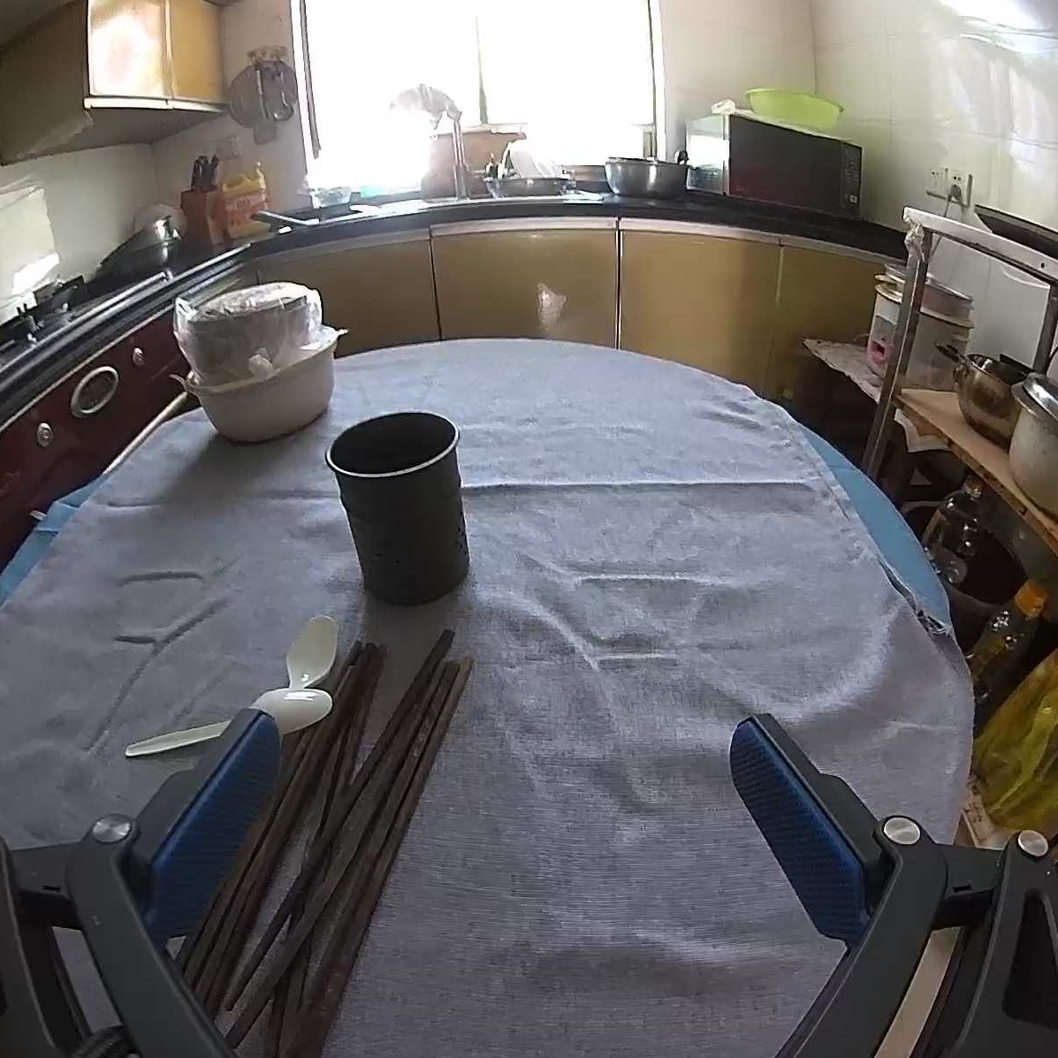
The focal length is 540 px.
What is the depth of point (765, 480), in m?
0.441
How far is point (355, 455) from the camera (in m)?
0.333
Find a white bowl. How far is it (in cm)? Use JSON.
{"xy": [254, 407], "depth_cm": 51.1}
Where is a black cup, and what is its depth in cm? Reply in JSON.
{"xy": [382, 503], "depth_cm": 30.1}
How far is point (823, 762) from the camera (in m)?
0.240
